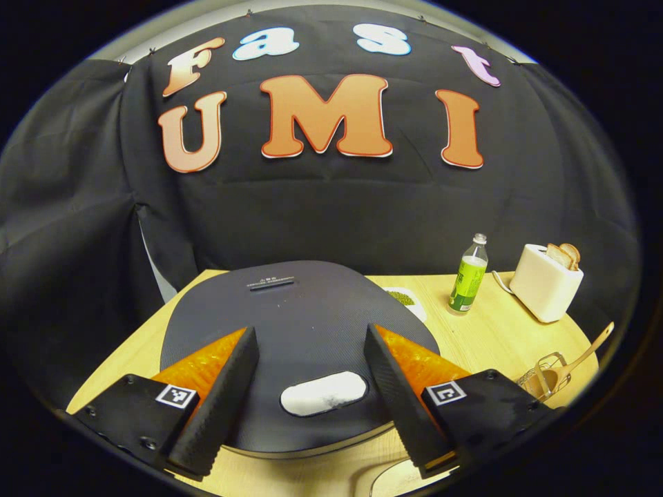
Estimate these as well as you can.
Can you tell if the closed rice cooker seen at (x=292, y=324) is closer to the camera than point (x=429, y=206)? Yep
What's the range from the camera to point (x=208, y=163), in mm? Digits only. 596
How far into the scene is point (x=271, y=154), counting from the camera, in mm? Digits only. 565
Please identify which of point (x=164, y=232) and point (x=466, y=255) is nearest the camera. point (x=466, y=255)
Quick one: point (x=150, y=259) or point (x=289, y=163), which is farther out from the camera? point (x=150, y=259)
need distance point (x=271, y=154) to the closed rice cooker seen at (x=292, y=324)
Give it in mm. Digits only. 560
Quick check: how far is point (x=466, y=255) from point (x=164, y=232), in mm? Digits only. 1113
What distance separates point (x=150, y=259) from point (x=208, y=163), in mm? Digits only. 621
